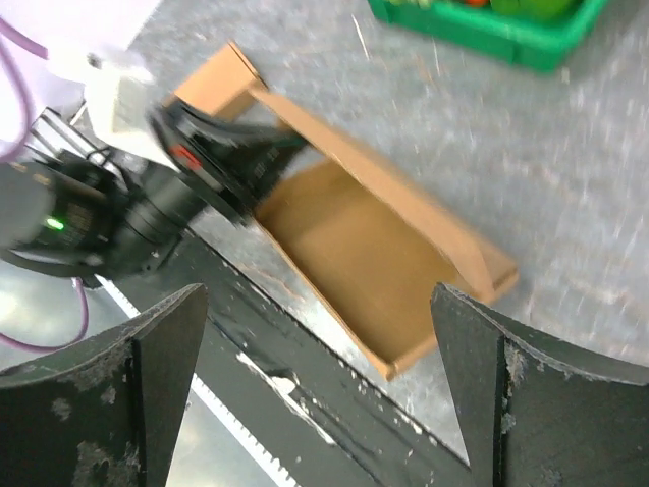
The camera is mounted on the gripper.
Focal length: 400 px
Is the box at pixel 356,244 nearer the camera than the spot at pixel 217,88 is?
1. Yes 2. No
1.

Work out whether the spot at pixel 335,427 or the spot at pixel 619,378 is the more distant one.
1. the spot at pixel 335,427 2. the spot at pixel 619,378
1.

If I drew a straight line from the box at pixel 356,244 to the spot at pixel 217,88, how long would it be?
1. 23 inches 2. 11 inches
2.

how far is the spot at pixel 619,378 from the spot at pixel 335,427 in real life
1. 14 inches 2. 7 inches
1.

